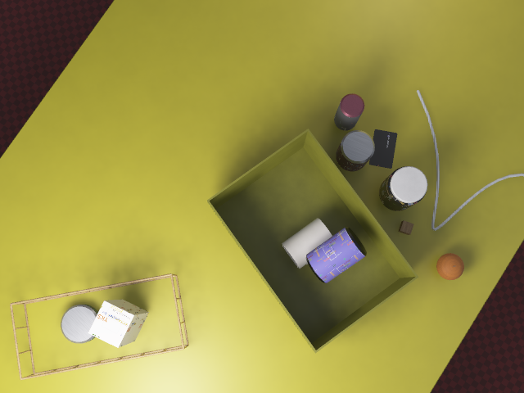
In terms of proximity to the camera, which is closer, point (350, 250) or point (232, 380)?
point (350, 250)

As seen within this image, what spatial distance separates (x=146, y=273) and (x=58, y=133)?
388 mm

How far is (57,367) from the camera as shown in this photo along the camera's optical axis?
5.132 feet

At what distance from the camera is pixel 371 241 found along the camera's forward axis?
1.598 meters

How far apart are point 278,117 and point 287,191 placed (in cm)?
17.8

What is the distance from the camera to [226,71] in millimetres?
1655

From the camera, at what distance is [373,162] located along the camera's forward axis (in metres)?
1.624

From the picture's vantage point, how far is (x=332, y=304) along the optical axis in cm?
157.9

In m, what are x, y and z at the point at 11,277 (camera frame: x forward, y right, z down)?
(1.591, -0.569, 0.185)

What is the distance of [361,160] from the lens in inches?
59.62

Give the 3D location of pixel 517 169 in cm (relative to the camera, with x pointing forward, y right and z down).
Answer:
(162.3, 59.1, -6.2)

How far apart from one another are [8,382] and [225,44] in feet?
3.011

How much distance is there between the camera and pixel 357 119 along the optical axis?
5.054 ft

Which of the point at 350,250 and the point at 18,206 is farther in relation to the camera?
the point at 18,206

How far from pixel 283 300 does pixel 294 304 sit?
0.025 m

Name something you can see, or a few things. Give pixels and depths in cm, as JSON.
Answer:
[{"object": "can", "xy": [349, 111], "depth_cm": 150.4}]

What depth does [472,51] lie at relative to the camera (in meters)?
1.661
